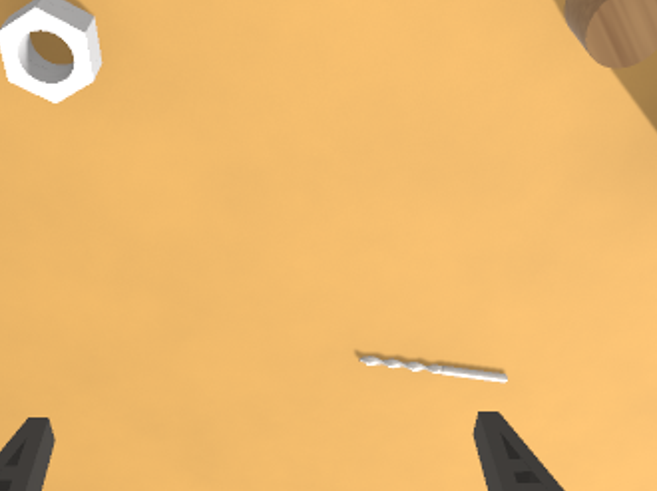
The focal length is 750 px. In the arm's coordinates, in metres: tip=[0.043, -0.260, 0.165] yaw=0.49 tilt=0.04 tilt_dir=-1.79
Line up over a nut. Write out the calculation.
Nut: pixel (42, 70)
Where the gripper would land: (275, 120)
Offset right in the image ≈ -0.071 m
Offset up in the image ≈ 0.020 m
Image right, in the arm's axes = (cos(yaw), sin(yaw)) = (cos(0.49), sin(0.49)) = (0.882, 0.471)
Image up, in the arm's axes = (-sin(yaw), cos(yaw)) = (-0.471, 0.882)
Move = offset right · image right + offset up · image up = -0.071 · (0.882, 0.471) + 0.020 · (-0.471, 0.882) = (-0.072, -0.016) m
Target = tip + move = (0.043, -0.260) + (-0.072, -0.016) = (-0.029, -0.276) m
Length of the move = √((-0.072)² + (-0.016)²) = 0.074 m
Lined up before moving (within 0.02 m)? 0.074 ≥ 0.02, so no
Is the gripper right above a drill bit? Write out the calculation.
Drill bit: pixel (438, 368)
Where the gripper would land: (275, 120)
Offset right in the image ≈ 0.069 m
Offset up in the image ≈ -0.116 m
Image right, in the arm's axes = (cos(yaw), sin(yaw)) = (cos(0.49), sin(0.49)) = (0.882, 0.471)
Image up, in the arm's axes = (-sin(yaw), cos(yaw)) = (-0.471, 0.882)
Move = offset right · image right + offset up · image up = 0.069 · (0.882, 0.471) + (-0.116) · (-0.471, 0.882) = (0.115, -0.070) m
Target = tip + move = (0.043, -0.260) + (0.115, -0.070) = (0.158, -0.330) m
Length of the move = √(0.115² + (-0.070)²) = 0.135 m
Lined up (within 0.02 m)? 0.135 ≥ 0.02, so no
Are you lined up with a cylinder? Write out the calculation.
Cylinder: pixel (616, 16)
Where the gripper would land: (275, 120)
Offset right in the image ≈ 0.094 m
Offset up in the image ≈ 0.043 m
Image right, in the arm's axes = (cos(yaw), sin(yaw)) = (cos(0.49), sin(0.49)) = (0.882, 0.471)
Image up, in the arm's axes = (-sin(yaw), cos(yaw)) = (-0.471, 0.882)
Move = offset right · image right + offset up · image up = 0.094 · (0.882, 0.471) + 0.043 · (-0.471, 0.882) = (0.063, 0.082) m
Target = tip + move = (0.043, -0.260) + (0.063, 0.082) = (0.106, -0.178) m
Length of the move = √(0.063² + 0.082²) = 0.103 m
Lined up (within 0.02 m)? 0.103 ≥ 0.02, so no
